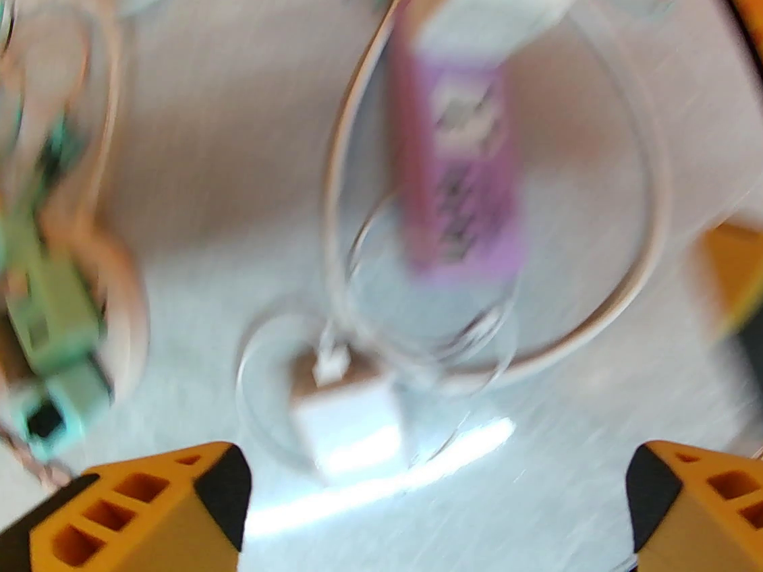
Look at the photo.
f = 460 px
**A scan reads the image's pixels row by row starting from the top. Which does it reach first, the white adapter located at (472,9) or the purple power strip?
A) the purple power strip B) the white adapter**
B) the white adapter

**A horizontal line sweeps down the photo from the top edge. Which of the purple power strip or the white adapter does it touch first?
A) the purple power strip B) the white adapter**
B) the white adapter

